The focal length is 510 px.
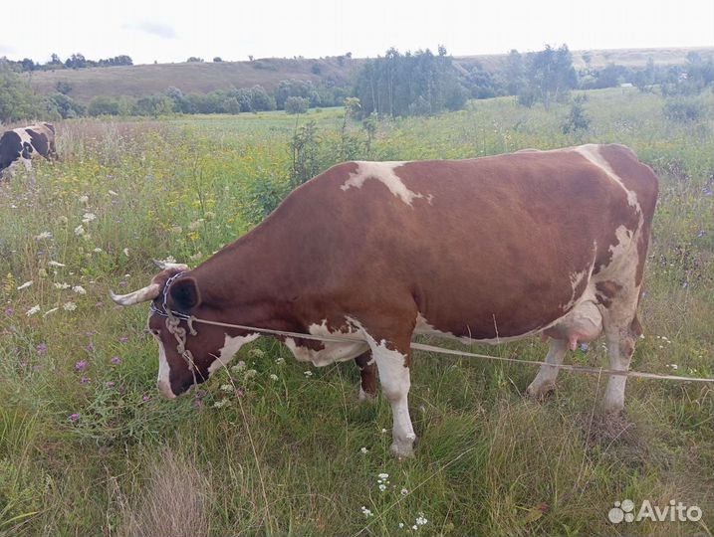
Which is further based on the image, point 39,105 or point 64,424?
point 39,105

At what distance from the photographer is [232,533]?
9.32 ft

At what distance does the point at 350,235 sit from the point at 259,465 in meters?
1.60

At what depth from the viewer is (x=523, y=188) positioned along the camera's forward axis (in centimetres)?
356

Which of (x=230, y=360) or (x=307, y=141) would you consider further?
(x=307, y=141)

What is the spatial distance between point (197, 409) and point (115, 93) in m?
75.0

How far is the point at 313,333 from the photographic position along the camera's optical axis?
11.5 feet

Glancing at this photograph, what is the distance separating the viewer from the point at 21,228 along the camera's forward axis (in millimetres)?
5801

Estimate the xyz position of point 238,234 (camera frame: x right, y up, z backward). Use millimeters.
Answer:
(-1246, 361, -5406)

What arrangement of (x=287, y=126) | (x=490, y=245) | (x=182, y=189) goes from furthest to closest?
1. (x=287, y=126)
2. (x=182, y=189)
3. (x=490, y=245)

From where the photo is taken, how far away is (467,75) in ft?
194

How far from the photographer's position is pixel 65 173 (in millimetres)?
8180

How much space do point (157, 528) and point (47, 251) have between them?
392 centimetres

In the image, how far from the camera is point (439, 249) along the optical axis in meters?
3.25

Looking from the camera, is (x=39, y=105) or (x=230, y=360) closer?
(x=230, y=360)

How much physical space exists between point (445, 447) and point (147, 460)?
1.93 m

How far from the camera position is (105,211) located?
630 cm

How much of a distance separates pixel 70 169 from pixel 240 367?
6.77 meters

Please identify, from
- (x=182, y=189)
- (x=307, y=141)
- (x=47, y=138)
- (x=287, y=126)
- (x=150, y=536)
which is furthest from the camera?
(x=287, y=126)

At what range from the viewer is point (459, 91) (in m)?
35.2

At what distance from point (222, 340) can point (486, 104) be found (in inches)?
1386

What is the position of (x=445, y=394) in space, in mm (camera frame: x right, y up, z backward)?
(694, -987, -4027)

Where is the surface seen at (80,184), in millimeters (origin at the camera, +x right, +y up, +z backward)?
(-4010, 1219, -7445)
